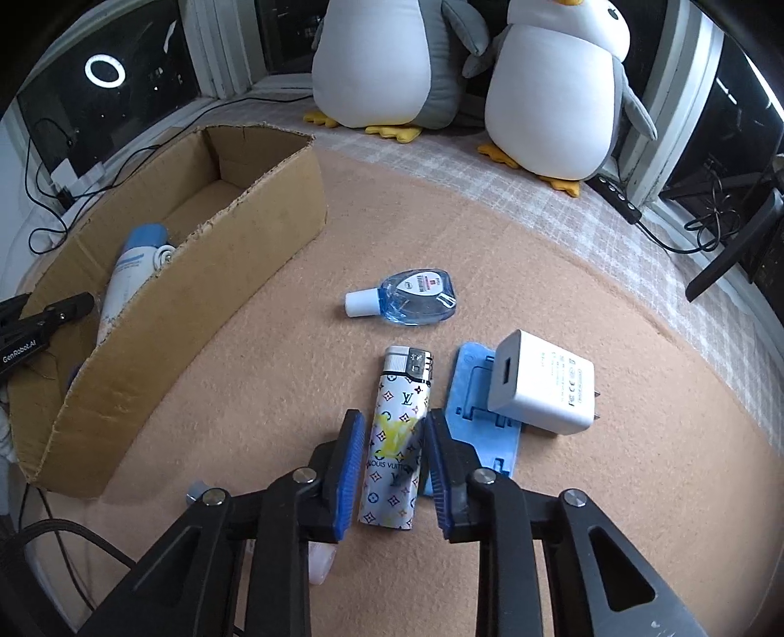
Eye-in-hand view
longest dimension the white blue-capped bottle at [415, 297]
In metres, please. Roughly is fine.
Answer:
0.06m
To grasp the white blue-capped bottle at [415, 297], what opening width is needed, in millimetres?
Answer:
26mm
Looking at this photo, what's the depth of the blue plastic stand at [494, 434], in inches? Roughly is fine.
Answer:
5in
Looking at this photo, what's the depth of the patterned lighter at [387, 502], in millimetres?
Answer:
107mm
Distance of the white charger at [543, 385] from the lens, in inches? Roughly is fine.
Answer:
4in
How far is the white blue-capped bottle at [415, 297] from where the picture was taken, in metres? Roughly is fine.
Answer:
0.15m
